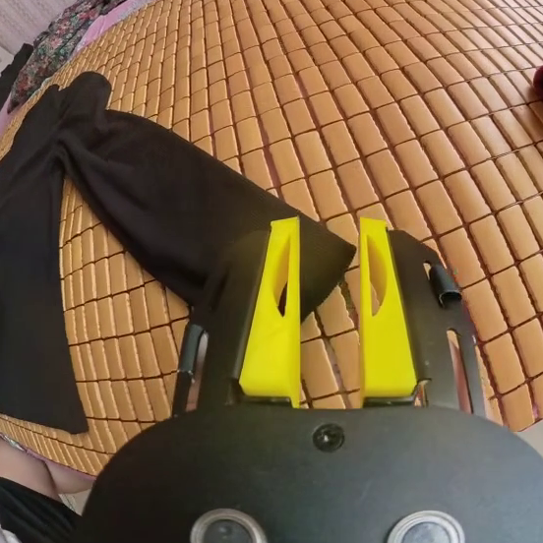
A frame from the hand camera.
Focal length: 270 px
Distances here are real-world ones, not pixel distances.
spatial distance the spot at column 198, row 282 to the spot at column 174, row 201 = 7.4 cm
depth reading for the spot at column 440, row 355 = 6.1 cm
the spot at column 529, row 233 to the spot at column 194, row 107 straight line = 32.2 cm
viewer distance to the spot at column 194, row 107 = 25.1 cm
depth of the spot at column 378, row 54 = 18.9 cm
the spot at column 198, row 282 distance from lens = 21.4 cm
true distance the spot at column 440, row 355 to the spot at column 378, row 54 = 26.4 cm
